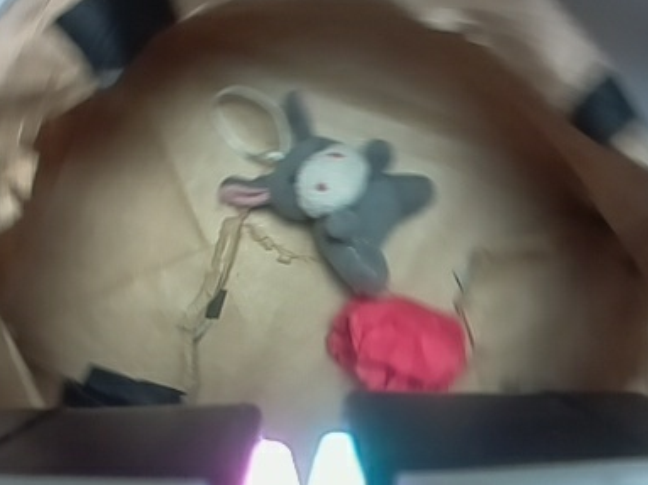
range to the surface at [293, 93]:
25.2 centimetres
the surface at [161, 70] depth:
25.3 centimetres
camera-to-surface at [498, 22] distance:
17.3 centimetres
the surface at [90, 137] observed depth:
25.0 centimetres
